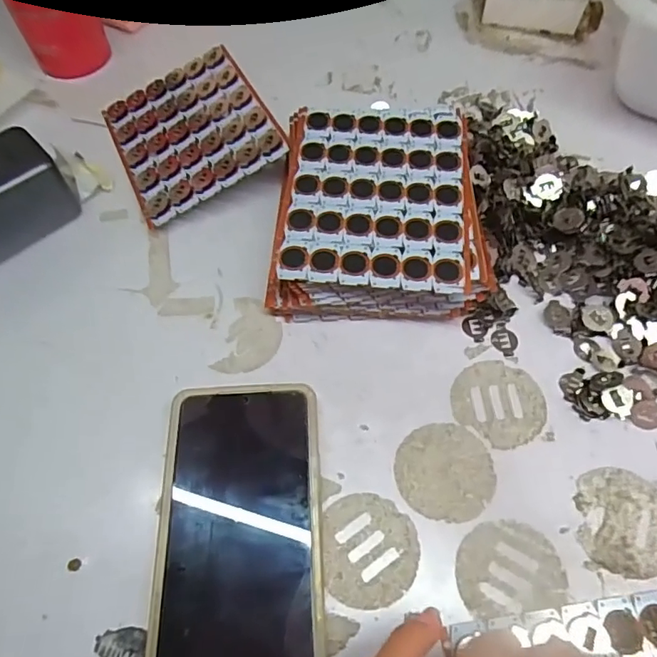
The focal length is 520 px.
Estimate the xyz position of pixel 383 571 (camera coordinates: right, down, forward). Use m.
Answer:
(0.028, 0.124, 0.265)

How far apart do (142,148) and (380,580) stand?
1.141 ft

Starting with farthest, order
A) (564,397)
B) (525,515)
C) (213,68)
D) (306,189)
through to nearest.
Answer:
(213,68) > (306,189) > (564,397) > (525,515)

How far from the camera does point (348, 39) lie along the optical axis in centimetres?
48.8

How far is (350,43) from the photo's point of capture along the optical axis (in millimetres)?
484

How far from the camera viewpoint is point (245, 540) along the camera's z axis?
26.2 cm

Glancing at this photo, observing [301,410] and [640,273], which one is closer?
[301,410]

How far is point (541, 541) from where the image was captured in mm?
271

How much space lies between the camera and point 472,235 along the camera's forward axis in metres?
0.322

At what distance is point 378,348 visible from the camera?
1.076 feet

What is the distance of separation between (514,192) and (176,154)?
24.9 cm

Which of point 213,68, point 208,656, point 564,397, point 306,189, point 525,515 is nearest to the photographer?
point 208,656

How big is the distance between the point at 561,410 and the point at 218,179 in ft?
0.888

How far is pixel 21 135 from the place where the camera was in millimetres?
354

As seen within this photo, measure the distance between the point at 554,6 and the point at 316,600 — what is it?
1.689 feet

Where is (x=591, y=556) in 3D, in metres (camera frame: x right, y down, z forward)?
(0.134, 0.116, 0.266)

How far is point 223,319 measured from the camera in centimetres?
33.9

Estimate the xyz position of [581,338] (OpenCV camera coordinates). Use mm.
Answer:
(158, 6, 325)

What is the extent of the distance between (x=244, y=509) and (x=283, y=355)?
0.314ft

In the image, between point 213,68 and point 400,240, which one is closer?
point 400,240

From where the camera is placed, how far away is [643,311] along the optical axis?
319mm

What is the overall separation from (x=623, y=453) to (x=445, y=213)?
0.173 meters
